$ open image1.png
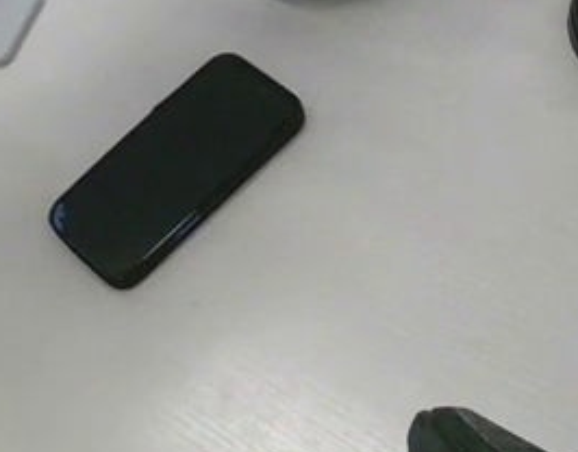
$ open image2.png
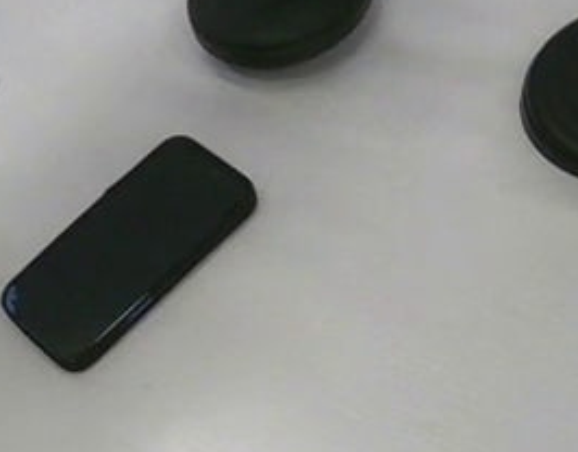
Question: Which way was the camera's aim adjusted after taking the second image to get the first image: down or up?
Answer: Down.

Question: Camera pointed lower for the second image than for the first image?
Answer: No.

